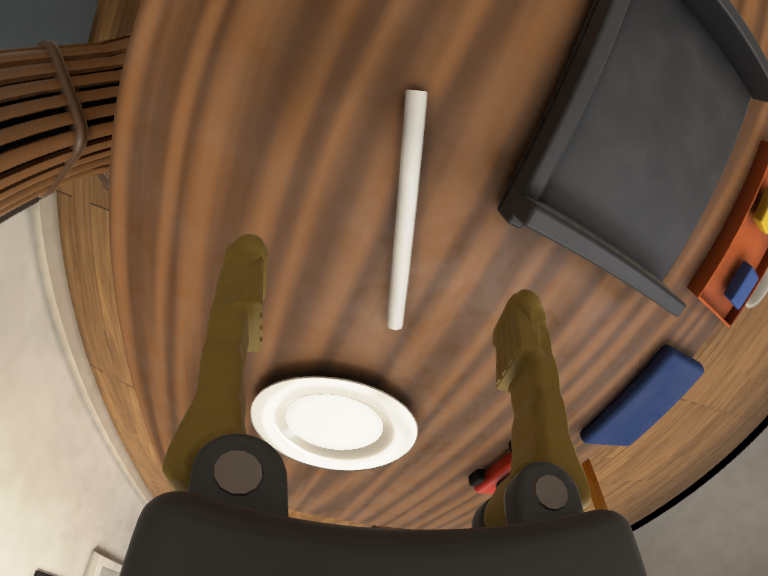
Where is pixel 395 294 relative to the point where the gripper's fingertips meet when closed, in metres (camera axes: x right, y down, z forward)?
(0.006, 0.003, 0.087)

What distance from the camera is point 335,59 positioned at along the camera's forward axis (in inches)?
6.06

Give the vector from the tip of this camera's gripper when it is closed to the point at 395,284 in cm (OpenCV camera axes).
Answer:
(0.5, -0.3, 8.3)

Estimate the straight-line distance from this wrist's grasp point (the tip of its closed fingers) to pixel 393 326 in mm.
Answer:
104

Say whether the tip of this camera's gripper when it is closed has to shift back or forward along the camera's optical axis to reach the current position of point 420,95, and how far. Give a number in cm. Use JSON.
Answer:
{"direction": "forward", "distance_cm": 2.0}

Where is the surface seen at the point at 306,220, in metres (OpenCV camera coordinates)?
(-0.050, -0.044, 0.207)

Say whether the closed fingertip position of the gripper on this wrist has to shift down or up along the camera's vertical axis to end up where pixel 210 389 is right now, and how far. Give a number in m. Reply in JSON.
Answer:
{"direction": "down", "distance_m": 0.022}

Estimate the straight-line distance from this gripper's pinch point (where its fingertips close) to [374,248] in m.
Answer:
0.086

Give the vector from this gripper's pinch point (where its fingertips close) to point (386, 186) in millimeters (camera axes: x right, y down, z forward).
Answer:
(-1, -63, 59)

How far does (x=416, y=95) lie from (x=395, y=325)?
15.3cm

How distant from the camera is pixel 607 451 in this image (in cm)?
177.3

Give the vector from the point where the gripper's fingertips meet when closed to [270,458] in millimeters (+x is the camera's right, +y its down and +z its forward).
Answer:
(-23, 31, -83)

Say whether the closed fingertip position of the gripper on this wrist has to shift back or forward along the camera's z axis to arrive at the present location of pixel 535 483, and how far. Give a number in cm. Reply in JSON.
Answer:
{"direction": "back", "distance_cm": 7.8}

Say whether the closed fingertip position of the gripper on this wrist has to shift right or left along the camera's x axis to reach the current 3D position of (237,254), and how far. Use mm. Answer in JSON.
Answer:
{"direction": "left", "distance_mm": 55}

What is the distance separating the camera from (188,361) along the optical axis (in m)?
0.281

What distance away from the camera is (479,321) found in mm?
248

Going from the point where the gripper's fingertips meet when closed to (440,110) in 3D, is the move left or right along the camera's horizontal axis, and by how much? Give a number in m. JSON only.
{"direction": "right", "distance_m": 0.030}

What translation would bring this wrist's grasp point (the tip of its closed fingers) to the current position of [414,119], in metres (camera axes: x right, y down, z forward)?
(0.014, -0.092, 0.027)
